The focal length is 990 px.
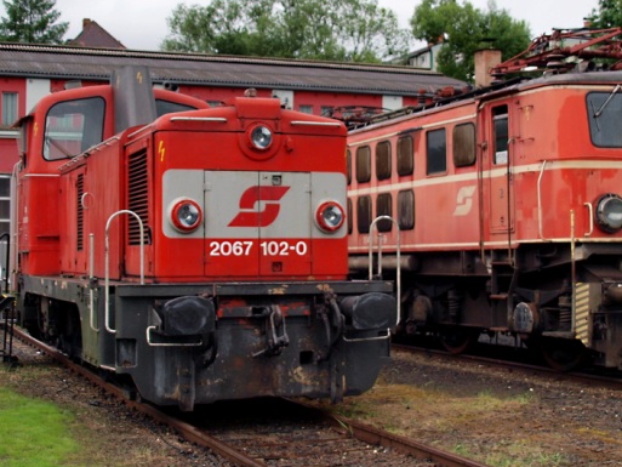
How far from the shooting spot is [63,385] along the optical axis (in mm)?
11822

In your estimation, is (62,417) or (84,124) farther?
(84,124)

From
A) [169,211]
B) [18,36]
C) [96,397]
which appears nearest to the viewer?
[169,211]

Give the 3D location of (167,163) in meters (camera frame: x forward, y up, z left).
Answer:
(8.82, 0.63, 1.27)

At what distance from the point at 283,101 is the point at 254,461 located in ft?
13.1

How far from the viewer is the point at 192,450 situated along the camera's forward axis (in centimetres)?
814

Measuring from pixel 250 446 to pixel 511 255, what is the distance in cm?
521

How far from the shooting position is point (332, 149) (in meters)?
9.46

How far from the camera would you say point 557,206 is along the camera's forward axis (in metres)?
11.4

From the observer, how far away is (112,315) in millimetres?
8934

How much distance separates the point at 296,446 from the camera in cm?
820

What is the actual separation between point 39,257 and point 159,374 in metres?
4.88

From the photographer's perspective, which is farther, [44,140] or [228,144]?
[44,140]

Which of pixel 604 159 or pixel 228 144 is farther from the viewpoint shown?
pixel 604 159

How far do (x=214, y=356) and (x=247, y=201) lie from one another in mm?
1487

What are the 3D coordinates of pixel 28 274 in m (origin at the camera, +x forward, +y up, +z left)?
(13.16, -0.54, 3.70)

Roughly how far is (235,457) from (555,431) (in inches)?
118

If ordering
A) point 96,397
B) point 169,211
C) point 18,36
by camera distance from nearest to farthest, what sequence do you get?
point 169,211
point 96,397
point 18,36

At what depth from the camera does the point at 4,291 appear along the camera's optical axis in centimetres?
1431

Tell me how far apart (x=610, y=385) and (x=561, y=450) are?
364 centimetres

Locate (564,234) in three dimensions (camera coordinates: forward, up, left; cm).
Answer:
(1132, -2, -292)

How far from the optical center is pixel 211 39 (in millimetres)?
68433

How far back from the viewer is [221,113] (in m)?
9.05
